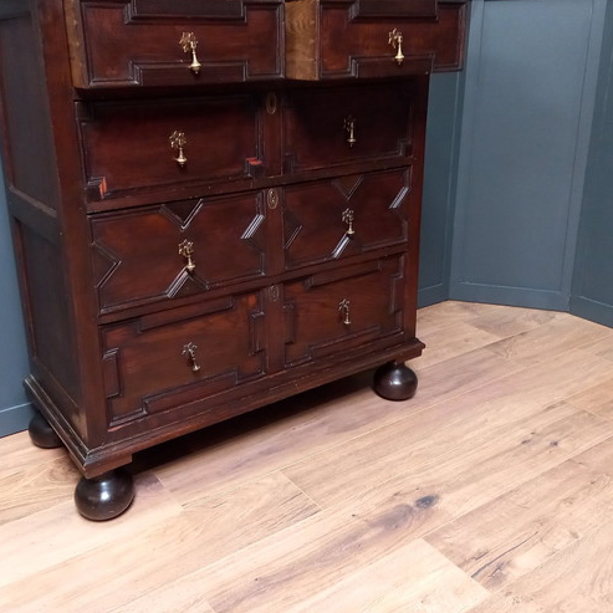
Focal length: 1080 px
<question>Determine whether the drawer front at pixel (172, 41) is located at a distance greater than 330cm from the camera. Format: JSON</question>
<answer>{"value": false}</answer>
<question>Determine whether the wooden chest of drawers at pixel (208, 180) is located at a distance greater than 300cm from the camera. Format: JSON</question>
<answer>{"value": false}</answer>
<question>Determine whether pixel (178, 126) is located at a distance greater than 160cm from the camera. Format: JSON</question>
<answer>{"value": true}</answer>
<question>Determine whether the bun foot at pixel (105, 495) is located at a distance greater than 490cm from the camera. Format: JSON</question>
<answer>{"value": false}</answer>
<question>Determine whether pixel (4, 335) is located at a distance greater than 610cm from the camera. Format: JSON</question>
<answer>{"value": false}</answer>
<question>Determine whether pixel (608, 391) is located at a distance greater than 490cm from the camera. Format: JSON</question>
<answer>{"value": false}</answer>
